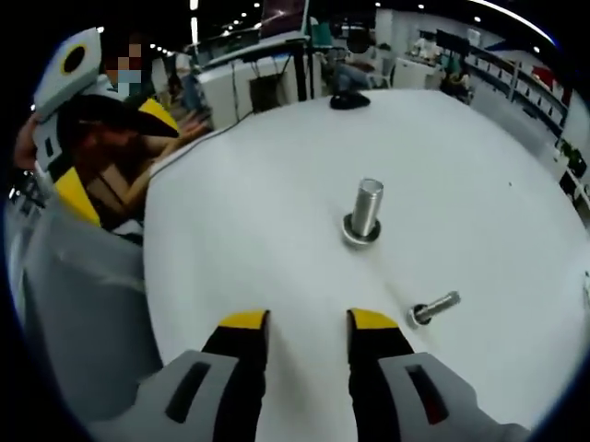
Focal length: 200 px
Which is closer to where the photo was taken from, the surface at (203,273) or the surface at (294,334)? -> the surface at (294,334)
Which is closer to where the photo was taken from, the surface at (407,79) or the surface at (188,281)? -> the surface at (188,281)
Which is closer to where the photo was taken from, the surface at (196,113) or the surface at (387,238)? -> the surface at (387,238)
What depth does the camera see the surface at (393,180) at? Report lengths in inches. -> 9.0in
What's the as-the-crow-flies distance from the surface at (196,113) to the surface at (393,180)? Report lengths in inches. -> 26.4in
